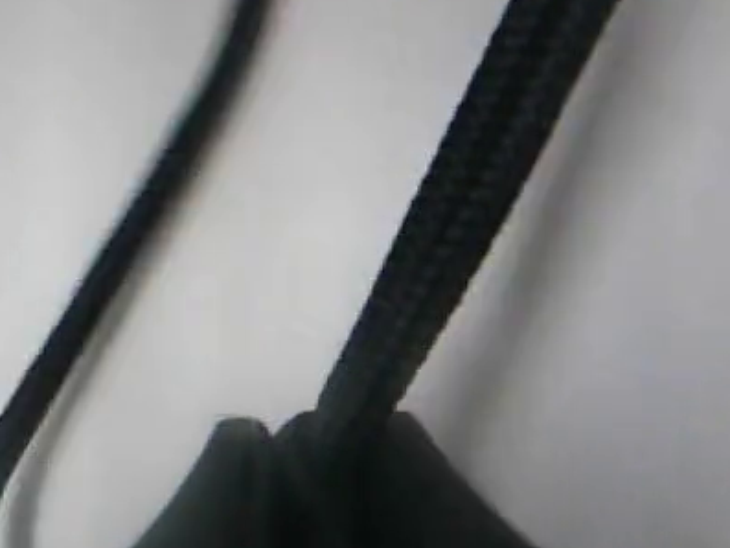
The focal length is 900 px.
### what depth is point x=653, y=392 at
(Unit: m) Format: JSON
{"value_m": 0.151}

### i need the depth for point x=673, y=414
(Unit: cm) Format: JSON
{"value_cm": 15.0}

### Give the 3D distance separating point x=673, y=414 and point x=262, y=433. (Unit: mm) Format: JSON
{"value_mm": 74}

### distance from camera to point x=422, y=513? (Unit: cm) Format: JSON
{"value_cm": 8.8}

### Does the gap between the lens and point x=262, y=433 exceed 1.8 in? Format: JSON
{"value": true}

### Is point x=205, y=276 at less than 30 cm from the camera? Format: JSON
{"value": true}

